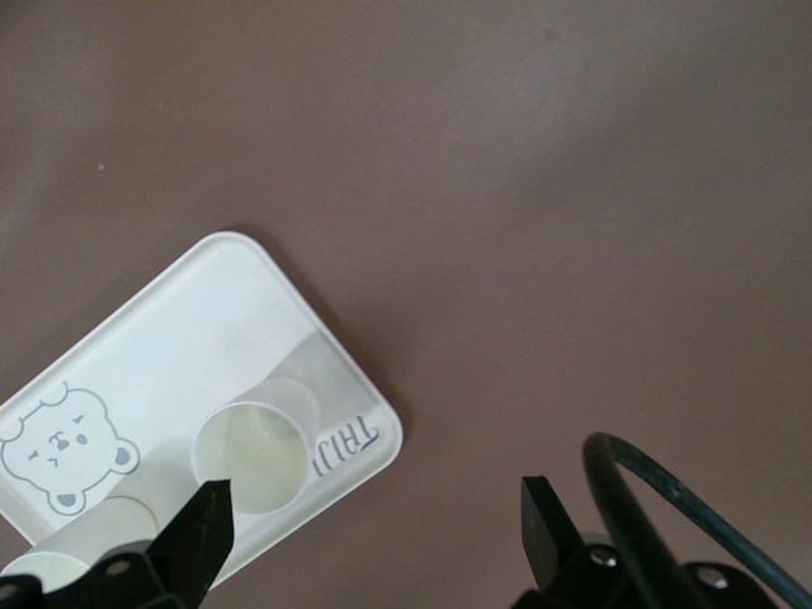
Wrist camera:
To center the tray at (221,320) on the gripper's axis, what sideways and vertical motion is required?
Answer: Roughly 13.0 cm to the left and 2.5 cm up.
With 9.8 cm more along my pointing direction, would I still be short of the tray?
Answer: Yes.
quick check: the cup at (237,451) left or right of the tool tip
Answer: It's left for the cup at (237,451).
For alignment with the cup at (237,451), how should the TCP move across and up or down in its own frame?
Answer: Aligning the claw with the cup at (237,451) in gripper coordinates takes 10.7 cm to the left and 6.2 cm down.
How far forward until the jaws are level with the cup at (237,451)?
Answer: Roughly 17.4 cm ahead of the tips.
